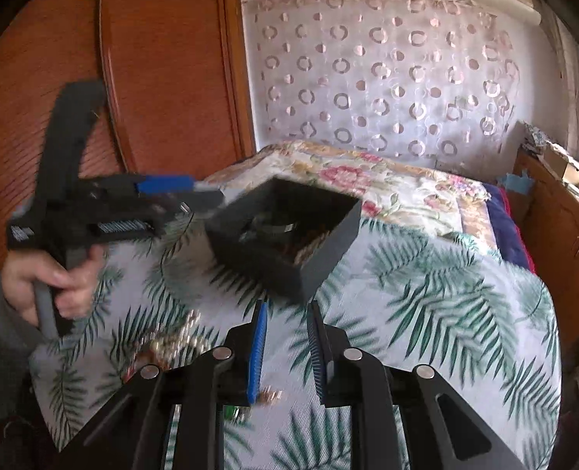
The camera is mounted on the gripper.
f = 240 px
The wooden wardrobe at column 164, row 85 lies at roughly 0.784 m from the camera.
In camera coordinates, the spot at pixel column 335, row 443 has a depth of 0.116 m.
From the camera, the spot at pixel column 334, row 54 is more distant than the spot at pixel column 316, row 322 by 1.431 m.
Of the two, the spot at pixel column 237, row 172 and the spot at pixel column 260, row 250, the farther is the spot at pixel column 237, row 172.
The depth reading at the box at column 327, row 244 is 0.207 m.
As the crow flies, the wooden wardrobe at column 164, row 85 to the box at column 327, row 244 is 1.049 m.
